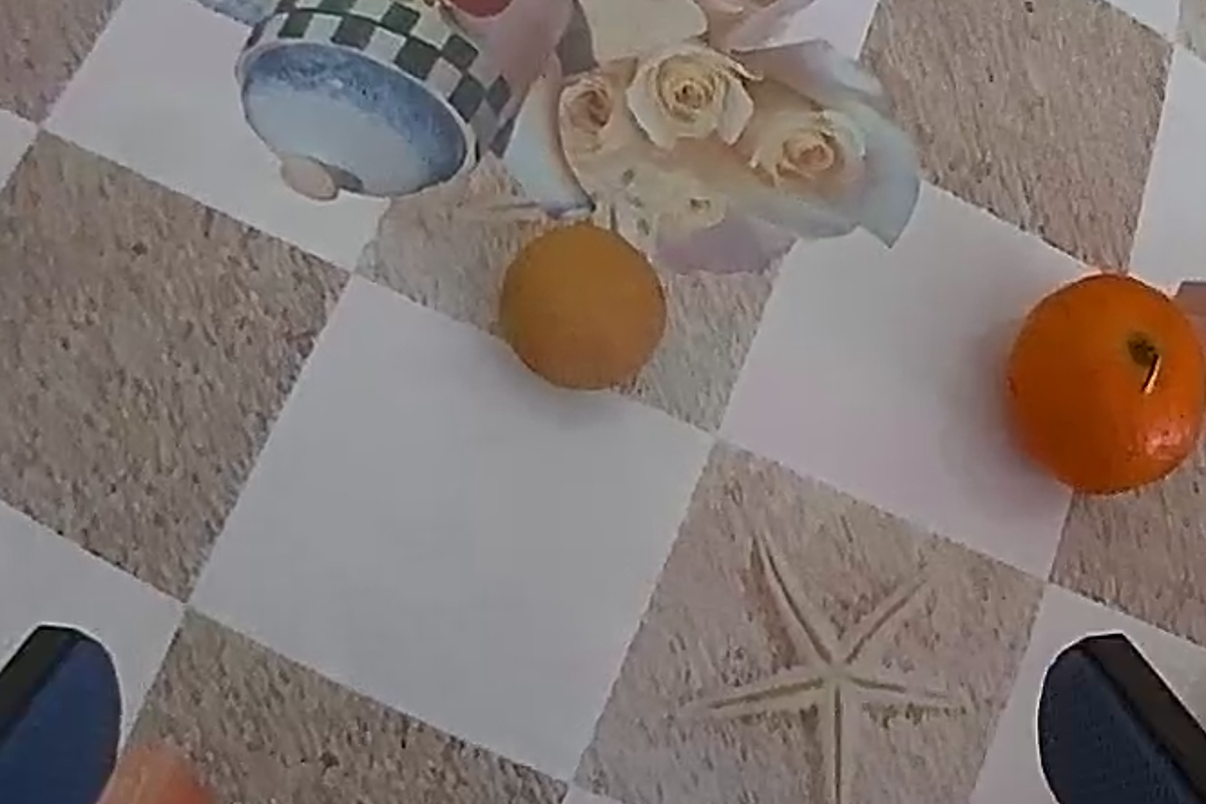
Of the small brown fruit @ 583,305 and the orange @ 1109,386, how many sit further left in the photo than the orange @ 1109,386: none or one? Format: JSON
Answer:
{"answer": "one"}
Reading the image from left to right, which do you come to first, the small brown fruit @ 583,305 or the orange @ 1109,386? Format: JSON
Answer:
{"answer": "the small brown fruit"}
